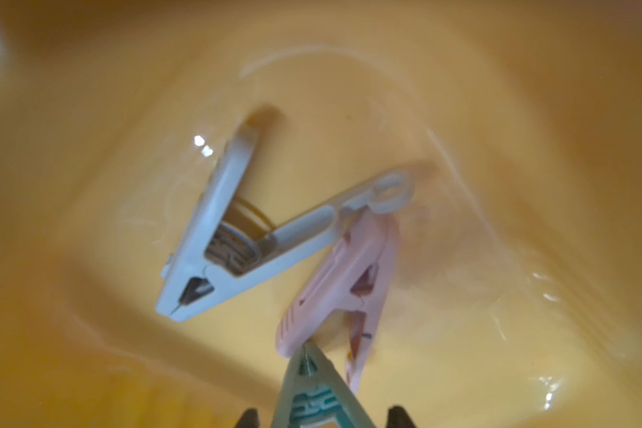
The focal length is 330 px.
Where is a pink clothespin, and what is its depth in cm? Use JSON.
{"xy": [349, 283], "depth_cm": 9.8}
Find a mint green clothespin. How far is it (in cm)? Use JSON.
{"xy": [317, 400], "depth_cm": 9.7}
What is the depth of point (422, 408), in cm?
17.6
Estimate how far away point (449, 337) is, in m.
0.139
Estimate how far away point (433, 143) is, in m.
0.085
